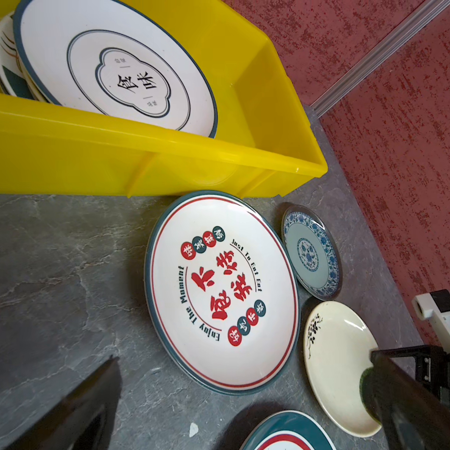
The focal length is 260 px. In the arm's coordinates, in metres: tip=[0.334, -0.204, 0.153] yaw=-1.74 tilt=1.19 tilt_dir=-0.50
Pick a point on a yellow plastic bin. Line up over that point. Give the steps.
Yellow plastic bin: at (36, 147)
Going straight down, the gripper lands at: (116, 394)
Offset right in the picture ≈ -0.099 m
Offset up in the picture ≈ 0.110 m
Picture right, in the arm's axes = (cos(yaw), sin(yaw)) = (cos(-1.74), sin(-1.74)) = (-0.168, -0.986)
Picture up, in the arm's axes = (-sin(yaw), cos(yaw)) = (0.986, -0.168)
Move = offset right × picture right + offset up × picture up = -0.099 × (-0.168, -0.986) + 0.110 × (0.986, -0.168) = (0.125, 0.079) m
New position = tip + move = (0.334, -0.204) + (0.125, 0.079) = (0.459, -0.125) m
Distance to move = √(0.125² + 0.079²) = 0.148 m
Already lined up (within 0.02 m)? 0.148 ≥ 0.02, so no
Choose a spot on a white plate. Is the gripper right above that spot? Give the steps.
White plate: at (338, 338)
Going straight down, the gripper lands at: (116, 394)
Offset right in the picture ≈ 0.304 m
Offset up in the picture ≈ 0.076 m
Picture right, in the arm's axes = (cos(yaw), sin(yaw)) = (cos(-1.74), sin(-1.74)) = (-0.168, -0.986)
Picture up, in the arm's axes = (-sin(yaw), cos(yaw)) = (0.986, -0.168)
Move = offset right × picture right + offset up × picture up = 0.304 × (-0.168, -0.986) + 0.076 × (0.986, -0.168) = (0.024, -0.313) m
New position = tip + move = (0.334, -0.204) + (0.024, -0.313) = (0.358, -0.517) m
Distance to move = √(0.024² + (-0.313)²) = 0.314 m
Lined up (within 0.02 m)? 0.314 ≥ 0.02, so no
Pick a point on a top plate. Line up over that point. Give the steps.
Top plate: at (104, 62)
Going straight down, the gripper lands at: (116, 394)
Offset right in the picture ≈ -0.096 m
Offset up in the picture ≈ 0.250 m
Picture right, in the arm's axes = (cos(yaw), sin(yaw)) = (cos(-1.74), sin(-1.74)) = (-0.168, -0.986)
Picture up, in the arm's axes = (-sin(yaw), cos(yaw)) = (0.986, -0.168)
Move = offset right × picture right + offset up × picture up = -0.096 × (-0.168, -0.986) + 0.250 × (0.986, -0.168) = (0.263, 0.053) m
New position = tip + move = (0.334, -0.204) + (0.263, 0.053) = (0.597, -0.151) m
Distance to move = √(0.263² + 0.053²) = 0.268 m
Already lined up (within 0.02 m)? 0.268 ≥ 0.02, so no
